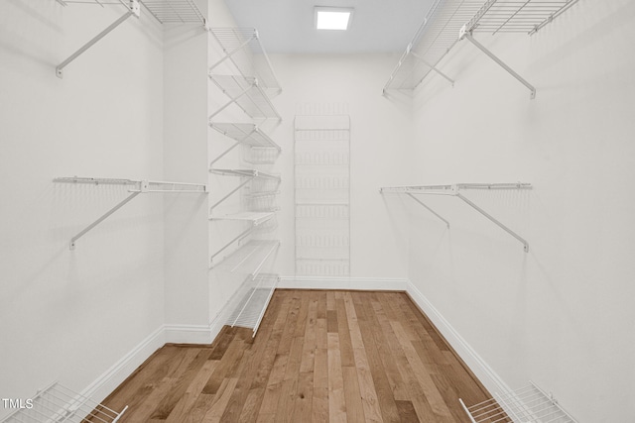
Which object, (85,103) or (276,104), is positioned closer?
(85,103)

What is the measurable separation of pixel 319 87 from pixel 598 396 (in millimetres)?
3216

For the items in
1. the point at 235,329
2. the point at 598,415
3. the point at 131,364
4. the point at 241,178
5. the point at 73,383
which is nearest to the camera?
the point at 598,415

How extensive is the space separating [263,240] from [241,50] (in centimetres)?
191

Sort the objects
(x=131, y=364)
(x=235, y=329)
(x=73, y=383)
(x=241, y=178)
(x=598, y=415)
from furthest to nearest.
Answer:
(x=241, y=178), (x=235, y=329), (x=131, y=364), (x=73, y=383), (x=598, y=415)

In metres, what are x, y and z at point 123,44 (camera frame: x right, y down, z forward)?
(-1.07, -0.92, 1.70)

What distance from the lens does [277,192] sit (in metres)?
3.40

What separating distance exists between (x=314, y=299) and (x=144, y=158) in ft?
6.66

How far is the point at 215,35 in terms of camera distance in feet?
7.29

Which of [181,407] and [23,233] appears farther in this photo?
[181,407]

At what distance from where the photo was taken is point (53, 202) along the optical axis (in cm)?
127

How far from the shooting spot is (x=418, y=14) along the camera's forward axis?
104 inches

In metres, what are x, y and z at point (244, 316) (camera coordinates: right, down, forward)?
(-0.62, 0.89, 2.62)

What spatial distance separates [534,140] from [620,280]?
0.67 m

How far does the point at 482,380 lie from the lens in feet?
5.79

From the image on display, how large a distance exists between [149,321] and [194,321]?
293 mm

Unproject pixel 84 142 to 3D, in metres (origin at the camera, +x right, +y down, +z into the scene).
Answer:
(-1.09, -0.32, 1.44)

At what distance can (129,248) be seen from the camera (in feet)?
5.83

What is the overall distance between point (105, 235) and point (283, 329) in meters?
1.46

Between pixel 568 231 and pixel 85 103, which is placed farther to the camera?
pixel 85 103

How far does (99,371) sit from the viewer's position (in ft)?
5.14

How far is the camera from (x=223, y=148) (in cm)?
243

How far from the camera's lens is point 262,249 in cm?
311
